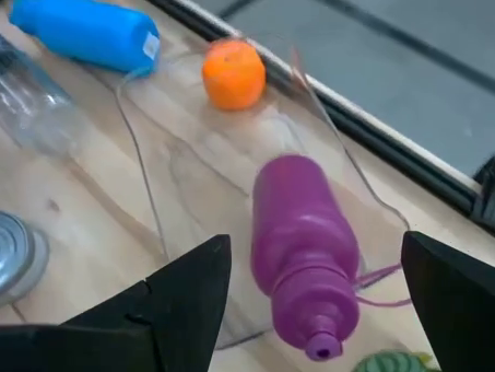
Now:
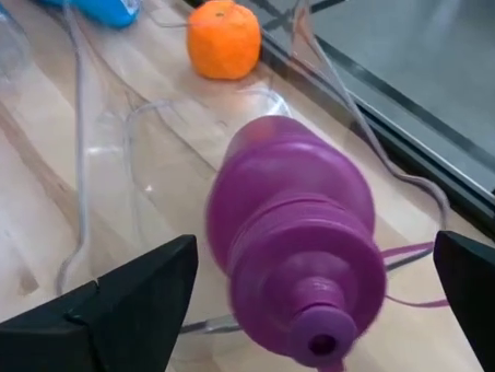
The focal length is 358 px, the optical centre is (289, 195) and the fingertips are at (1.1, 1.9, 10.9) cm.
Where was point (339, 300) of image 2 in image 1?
[332, 327]
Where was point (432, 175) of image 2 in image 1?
[415, 173]
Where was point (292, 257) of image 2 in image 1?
[306, 306]
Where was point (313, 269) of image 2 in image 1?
[318, 311]
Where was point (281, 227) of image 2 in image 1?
[299, 291]
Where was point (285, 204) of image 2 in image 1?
[302, 272]
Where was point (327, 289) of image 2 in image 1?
[325, 322]
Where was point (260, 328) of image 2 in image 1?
[292, 341]
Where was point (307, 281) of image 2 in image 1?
[315, 318]
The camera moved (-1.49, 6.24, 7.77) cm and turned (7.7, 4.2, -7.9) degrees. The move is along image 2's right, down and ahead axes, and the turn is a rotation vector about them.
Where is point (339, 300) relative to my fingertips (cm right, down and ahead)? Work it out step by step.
In image 1: (332, 327)
Lens distortion: small
Without the rotation = (332, 327) rotated by (-7.7, -4.2, 7.9) degrees = (284, 387)
Shift in y = 387 - 300 = 87 px
Pixels from centre = 387 - 195 = 192 px
Depth = (focal length * move down - pixels from centre * move ahead) / shift = (358 * 6.24 - 192 * 7.77) / 87 = (2233.92 - 1491.84) / 87 = 742.08 / 87 = 8.5 cm
Right of the camera = (x - centre x) * depth / focal length = (339 - 289) * 8.5 / 358 = 1.2 cm
Down from the camera = (y - centre y) * depth / focal length = (300 - 195) * 8.5 / 358 = 2.5 cm
Offset = (right, down, depth) - fingertips = (1.2, 2.5, 8.5) - (1.1, 1.9, 10.9) = (0.1, 0.6, -2.4) cm
Would the fingertips close on that exact spot? yes
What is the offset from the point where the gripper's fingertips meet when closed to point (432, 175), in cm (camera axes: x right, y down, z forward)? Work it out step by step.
In image 1: (415, 173)
Lens distortion: small
Without the rotation = (415, 173) rotated by (-7.7, -4.2, 7.9) degrees = (385, 236)
Shift in y = 236 - 175 = 61 px
Pixels from centre = 236 - 195 = 41 px
Depth = (focal length * move down - pixels from centre * move ahead) / shift = (358 * 6.24 - 41 * 7.77) / 61 = (2233.92 - 318.57) / 61 = 1915.35 / 61 = 31.4 cm
Right of the camera = (x - centre x) * depth / focal length = (432 - 289) * 31.4 / 358 = 12.5 cm
Down from the camera = (y - centre y) * depth / focal length = (175 - 195) * 31.4 / 358 = -1.8 cm
Offset = (right, down, depth) - fingertips = (12.5, -1.8, 31.4) - (1.1, 1.9, 10.9) = (11.4, -3.7, 20.5) cm
Would the fingertips close on that exact spot? no
